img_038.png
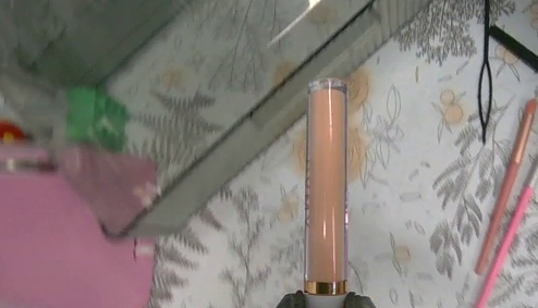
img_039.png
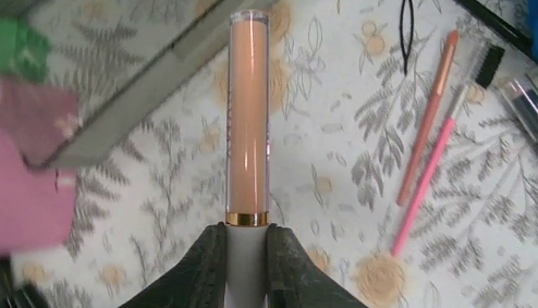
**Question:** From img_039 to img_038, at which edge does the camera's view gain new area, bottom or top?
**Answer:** Top.

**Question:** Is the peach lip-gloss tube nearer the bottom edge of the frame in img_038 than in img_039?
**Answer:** Yes.

